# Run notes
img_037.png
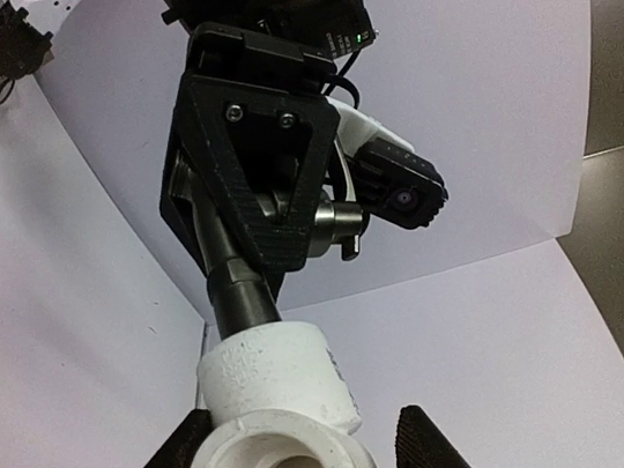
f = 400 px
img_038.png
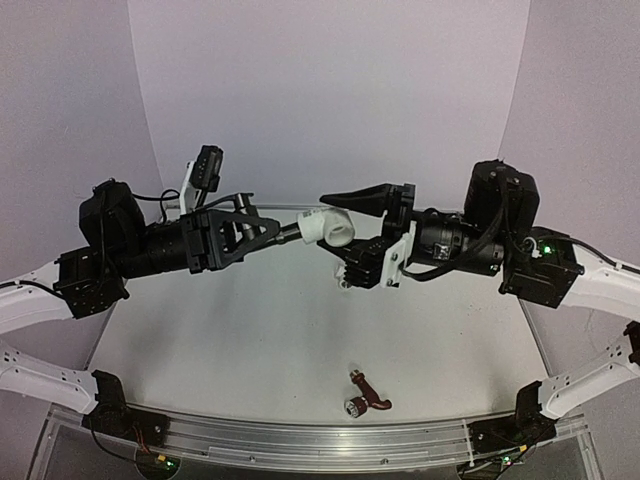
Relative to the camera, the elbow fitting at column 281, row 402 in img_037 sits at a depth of 0.08 meters.
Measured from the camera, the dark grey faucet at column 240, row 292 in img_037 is 0.11 meters away.
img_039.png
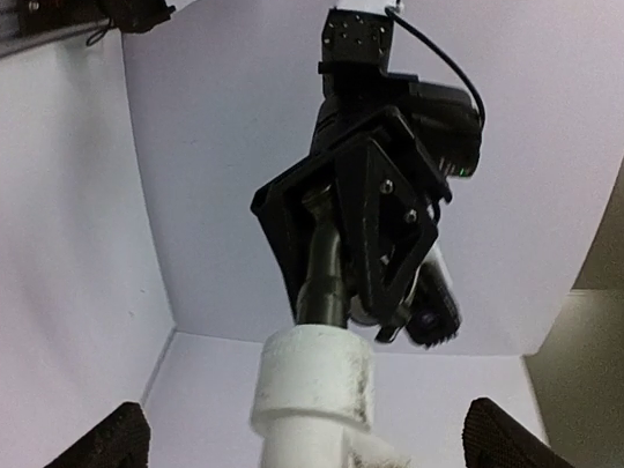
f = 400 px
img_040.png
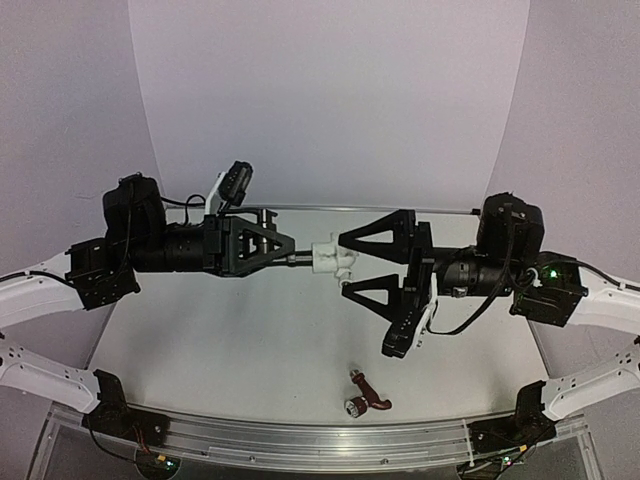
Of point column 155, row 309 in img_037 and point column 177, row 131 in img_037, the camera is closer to point column 177, row 131 in img_037.
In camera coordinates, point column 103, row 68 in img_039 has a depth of 0.54 meters.
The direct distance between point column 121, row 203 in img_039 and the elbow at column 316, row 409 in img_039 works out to 0.66 meters.
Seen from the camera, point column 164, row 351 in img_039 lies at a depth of 0.90 meters.
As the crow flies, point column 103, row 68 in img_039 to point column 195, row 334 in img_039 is 0.69 meters.
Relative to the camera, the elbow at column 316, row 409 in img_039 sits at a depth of 0.10 meters.
